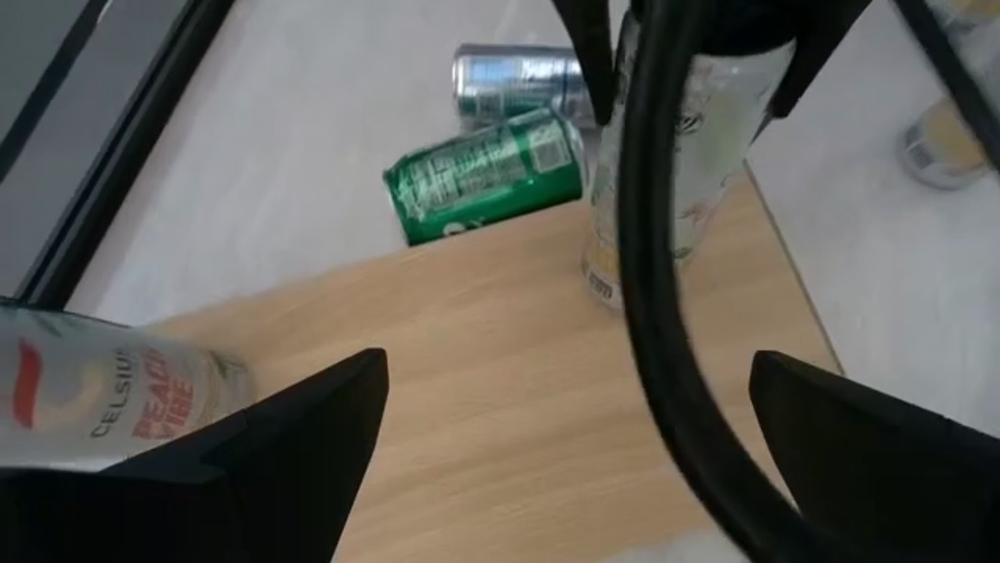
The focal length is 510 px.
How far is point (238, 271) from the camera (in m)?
0.364
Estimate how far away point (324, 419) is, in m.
0.080
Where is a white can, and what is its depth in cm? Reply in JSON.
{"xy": [735, 83], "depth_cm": 15.1}
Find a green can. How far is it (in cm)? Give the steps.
Location: (508, 169)
Endpoints: (393, 202), (581, 146)
Size in pixels = √((581 - 393)² + (202 - 146)²) = 196 px
Real size ≈ 12.0 cm
Depth = focal length · real size / size in pixels = 510 · 12.0 / 196 = 31.2 cm
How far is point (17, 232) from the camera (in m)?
0.411
